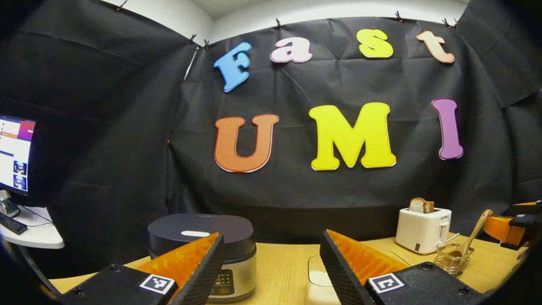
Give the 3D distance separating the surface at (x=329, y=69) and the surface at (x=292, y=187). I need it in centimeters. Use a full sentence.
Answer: distance from the surface at (x=329, y=69) to the surface at (x=292, y=187) is roughly 60.6 cm
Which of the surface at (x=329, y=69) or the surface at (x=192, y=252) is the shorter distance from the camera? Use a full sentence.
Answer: In the depth comparison of the surface at (x=329, y=69) and the surface at (x=192, y=252), the closer one is the surface at (x=192, y=252).
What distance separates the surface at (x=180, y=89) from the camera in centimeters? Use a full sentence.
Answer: From where the picture was taken, the surface at (x=180, y=89) is about 105.5 cm away.
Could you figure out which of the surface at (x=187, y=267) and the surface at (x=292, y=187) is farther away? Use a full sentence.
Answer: Of the surface at (x=187, y=267) and the surface at (x=292, y=187), the camera is farther from the surface at (x=292, y=187).
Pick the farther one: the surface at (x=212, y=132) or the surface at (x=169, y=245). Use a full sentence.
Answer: In this photo, of the surface at (x=212, y=132) and the surface at (x=169, y=245), the more distant one is the surface at (x=212, y=132).
